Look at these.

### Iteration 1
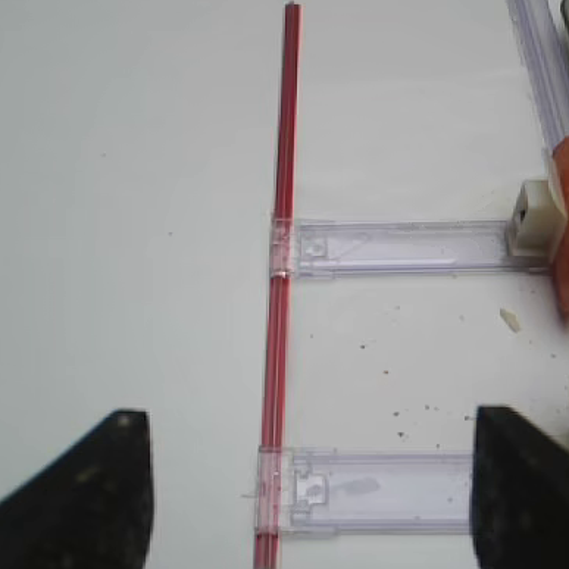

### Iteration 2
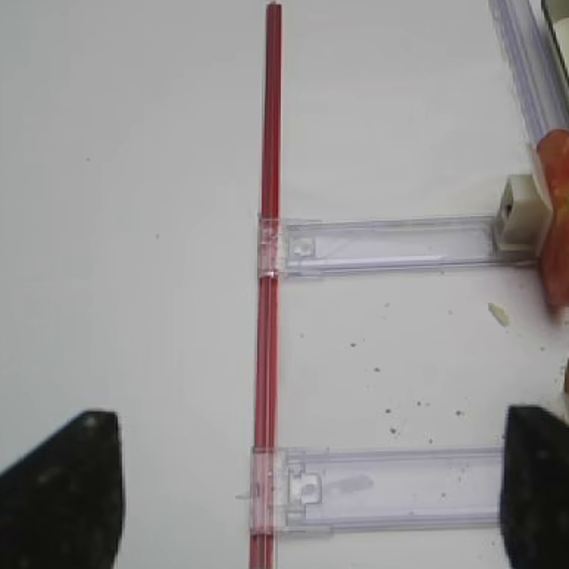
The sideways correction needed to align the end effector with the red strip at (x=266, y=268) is 2 centimeters to the left.
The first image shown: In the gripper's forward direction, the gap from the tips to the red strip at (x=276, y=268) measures 28 centimeters.
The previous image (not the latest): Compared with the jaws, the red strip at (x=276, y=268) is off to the left.
